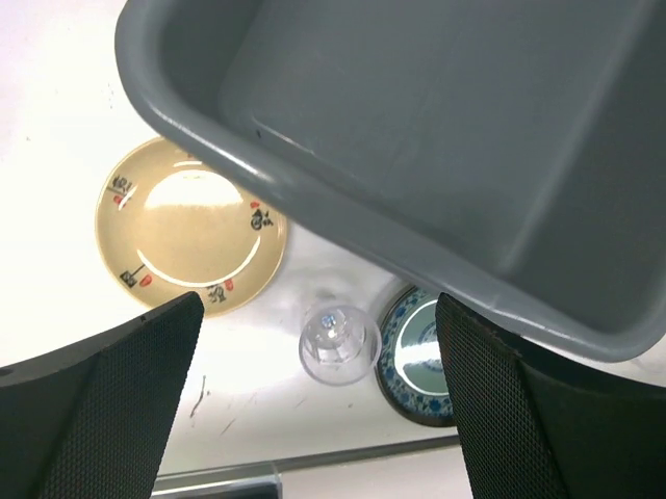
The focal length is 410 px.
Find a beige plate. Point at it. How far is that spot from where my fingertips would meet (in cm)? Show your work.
Where the fingertips would meet: at (316, 299), depth: about 14.9 cm
Beige plate: at (190, 227), depth: about 34.1 cm
Forward = object depth - fingertip depth = 34.1 - 14.9 = 19.2 cm
Right of the fingertips: about -11.3 cm
Down from the fingertips: about -3.9 cm
Straight-line distance = sqrt(forward^2 + right^2 + down^2) = sqrt(19.2^2 + (-11.3)^2 + (-3.9)^2) = 22.6 cm
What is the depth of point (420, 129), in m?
0.37
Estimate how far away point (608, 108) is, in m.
0.38
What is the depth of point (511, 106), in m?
0.38
